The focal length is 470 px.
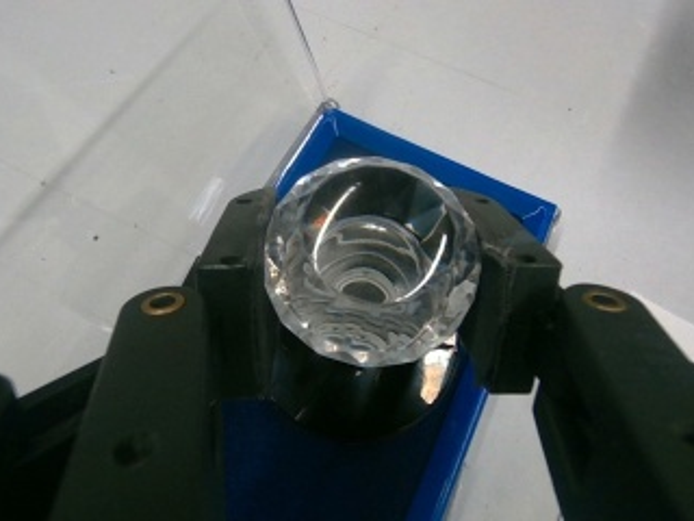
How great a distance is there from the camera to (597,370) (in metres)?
0.065

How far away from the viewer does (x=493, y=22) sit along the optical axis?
0.673 feet

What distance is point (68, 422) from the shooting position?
0.068 meters

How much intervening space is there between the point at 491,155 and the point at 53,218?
15.6 centimetres

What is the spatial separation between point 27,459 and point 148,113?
143 millimetres

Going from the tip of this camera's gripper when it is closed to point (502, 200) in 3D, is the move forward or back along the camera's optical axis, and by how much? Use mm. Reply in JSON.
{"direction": "forward", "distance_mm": 45}

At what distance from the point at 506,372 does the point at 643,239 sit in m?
0.112

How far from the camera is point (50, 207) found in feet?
0.514

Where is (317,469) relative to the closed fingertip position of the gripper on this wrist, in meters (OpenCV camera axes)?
(-0.009, 0.057, 0.009)

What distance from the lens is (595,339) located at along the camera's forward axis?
7.0cm

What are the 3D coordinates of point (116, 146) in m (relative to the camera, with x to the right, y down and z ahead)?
(-0.084, -0.041, 0.168)

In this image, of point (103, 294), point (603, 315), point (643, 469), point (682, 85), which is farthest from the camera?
point (682, 85)

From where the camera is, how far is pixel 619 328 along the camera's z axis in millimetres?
72

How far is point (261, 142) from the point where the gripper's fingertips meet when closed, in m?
0.083

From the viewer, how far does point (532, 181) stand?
173mm

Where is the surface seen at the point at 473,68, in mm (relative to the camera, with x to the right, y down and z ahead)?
(52, -79, 194)

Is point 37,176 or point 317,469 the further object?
point 37,176

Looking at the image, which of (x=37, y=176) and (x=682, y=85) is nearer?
(x=37, y=176)

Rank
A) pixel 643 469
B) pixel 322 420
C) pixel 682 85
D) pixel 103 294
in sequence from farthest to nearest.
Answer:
1. pixel 682 85
2. pixel 103 294
3. pixel 322 420
4. pixel 643 469

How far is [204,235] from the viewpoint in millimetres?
156

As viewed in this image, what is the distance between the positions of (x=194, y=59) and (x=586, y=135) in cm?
15.7

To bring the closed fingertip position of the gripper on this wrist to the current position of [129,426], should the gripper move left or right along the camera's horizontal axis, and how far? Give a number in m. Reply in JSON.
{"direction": "left", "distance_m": 0.027}

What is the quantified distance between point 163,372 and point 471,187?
11.8 centimetres

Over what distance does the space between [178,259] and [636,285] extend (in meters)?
0.152

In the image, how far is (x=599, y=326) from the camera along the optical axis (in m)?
0.073

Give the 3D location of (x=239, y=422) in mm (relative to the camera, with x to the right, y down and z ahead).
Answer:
(-27, 41, 119)

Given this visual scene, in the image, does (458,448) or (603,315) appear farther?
(458,448)
